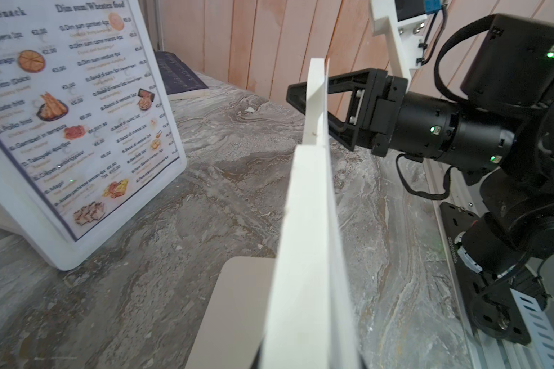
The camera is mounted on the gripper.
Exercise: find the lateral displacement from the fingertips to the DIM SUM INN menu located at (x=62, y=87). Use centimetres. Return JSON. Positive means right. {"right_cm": -19.3}
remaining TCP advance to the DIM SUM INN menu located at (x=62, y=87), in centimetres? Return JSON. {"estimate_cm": 13.3}
